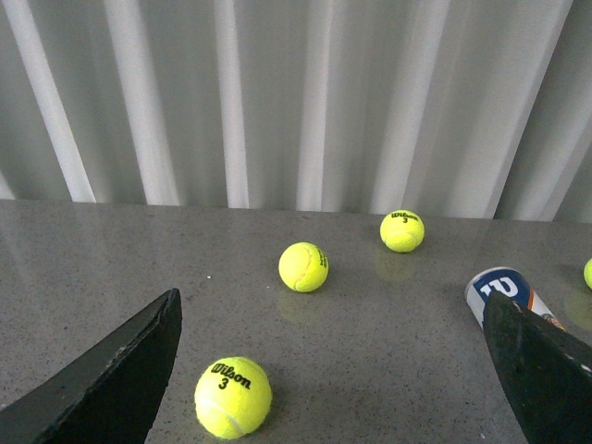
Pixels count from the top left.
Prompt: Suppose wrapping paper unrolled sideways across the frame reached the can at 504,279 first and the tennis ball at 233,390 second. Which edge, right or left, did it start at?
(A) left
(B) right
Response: B

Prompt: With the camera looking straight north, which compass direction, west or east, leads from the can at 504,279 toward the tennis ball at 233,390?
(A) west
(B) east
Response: A

